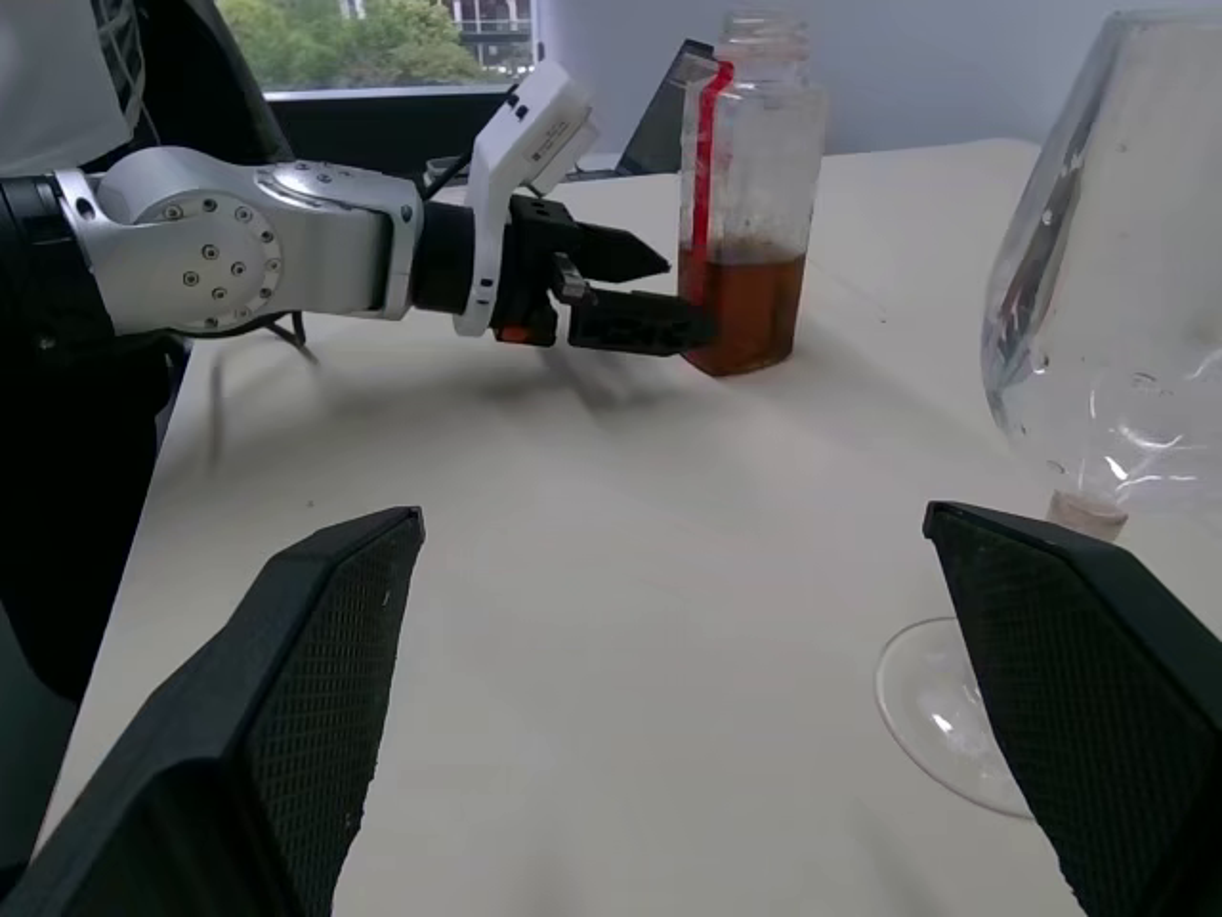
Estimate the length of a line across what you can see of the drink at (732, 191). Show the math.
Actual size ≈ 6.5 cm
Edges: (680, 187), (813, 199)
Size in the image = √((813 − 680)² + (199 − 187)²) = 134 px
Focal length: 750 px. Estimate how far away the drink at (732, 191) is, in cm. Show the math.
Distance from the camera = focal length × actual size / size in the image = 750 × 6.5 / 134 = 36.4 cm
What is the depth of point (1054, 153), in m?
0.135
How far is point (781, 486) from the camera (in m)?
0.310
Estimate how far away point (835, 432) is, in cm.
34.4
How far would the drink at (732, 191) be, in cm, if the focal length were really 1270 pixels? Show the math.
Distance from the camera = focal length × actual size / size in the image = 1270 × 6.5 / 134 = 61.6 cm
